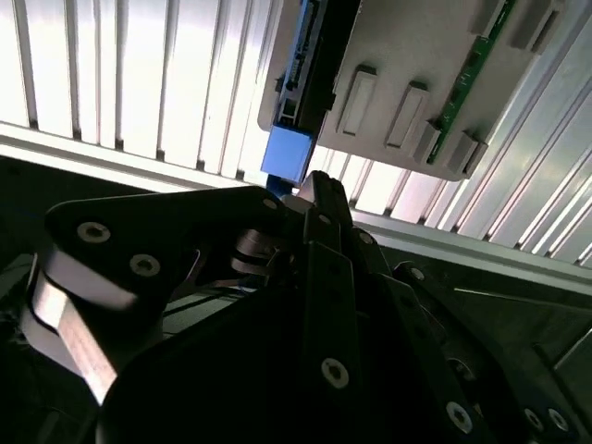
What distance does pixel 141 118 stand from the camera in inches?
13.40

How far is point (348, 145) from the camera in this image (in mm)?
341

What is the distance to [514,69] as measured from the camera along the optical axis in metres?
0.304

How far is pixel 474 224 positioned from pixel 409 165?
11.1 centimetres

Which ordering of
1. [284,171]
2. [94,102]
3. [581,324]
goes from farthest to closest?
[581,324] > [94,102] > [284,171]

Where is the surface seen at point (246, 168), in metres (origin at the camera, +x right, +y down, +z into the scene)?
(-0.049, -0.051, 0.366)

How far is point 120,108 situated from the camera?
1.103 ft

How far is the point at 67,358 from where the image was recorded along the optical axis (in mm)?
84

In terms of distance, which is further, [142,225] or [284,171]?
[284,171]

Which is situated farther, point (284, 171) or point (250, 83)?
point (250, 83)

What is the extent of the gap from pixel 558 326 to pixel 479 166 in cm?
146.0

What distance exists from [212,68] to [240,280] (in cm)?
25.7

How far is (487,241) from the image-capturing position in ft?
1.333

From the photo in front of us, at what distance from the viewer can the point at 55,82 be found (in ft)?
1.060

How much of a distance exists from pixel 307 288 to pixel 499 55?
31.1 cm

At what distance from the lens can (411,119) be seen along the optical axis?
321 mm

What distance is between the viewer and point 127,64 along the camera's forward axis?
315mm

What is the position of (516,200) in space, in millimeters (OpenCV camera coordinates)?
(229, -21, 376)

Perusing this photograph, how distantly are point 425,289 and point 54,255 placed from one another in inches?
3.86

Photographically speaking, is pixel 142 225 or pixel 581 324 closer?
pixel 142 225

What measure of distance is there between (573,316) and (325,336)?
1751 millimetres

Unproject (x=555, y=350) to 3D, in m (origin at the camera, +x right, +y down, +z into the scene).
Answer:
(1.082, 0.541, 1.505)

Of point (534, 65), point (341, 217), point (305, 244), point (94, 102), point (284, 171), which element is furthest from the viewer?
point (94, 102)
